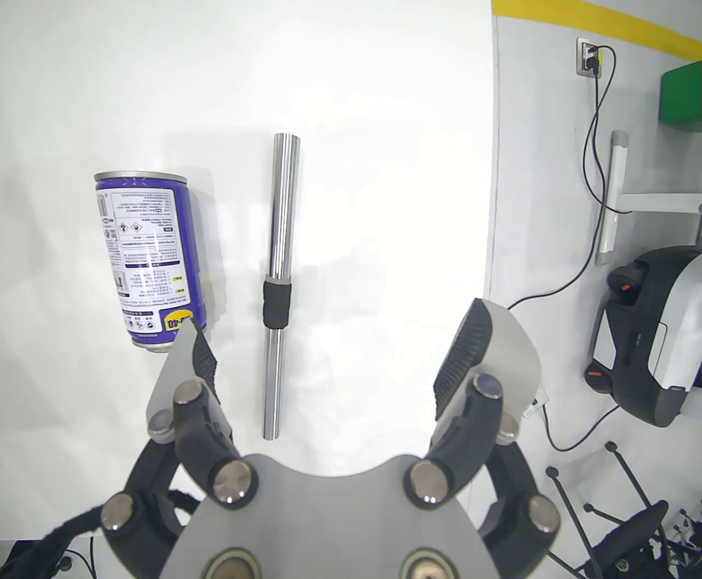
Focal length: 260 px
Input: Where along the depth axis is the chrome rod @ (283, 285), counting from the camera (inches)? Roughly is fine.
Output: 7
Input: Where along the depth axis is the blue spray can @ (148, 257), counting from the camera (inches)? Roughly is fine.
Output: 5
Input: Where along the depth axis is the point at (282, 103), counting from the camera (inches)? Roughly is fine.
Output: 6
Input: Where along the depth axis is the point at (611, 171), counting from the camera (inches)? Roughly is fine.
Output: 36
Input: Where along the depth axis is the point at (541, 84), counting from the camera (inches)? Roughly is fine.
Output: 31
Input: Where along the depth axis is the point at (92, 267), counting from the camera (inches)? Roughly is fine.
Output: 7
